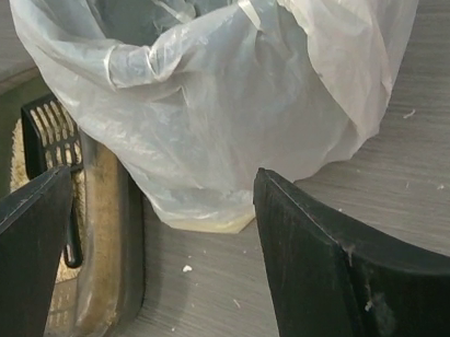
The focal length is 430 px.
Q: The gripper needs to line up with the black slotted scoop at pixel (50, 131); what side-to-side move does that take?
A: It's 15cm left.
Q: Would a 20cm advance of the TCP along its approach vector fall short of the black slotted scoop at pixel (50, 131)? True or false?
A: true
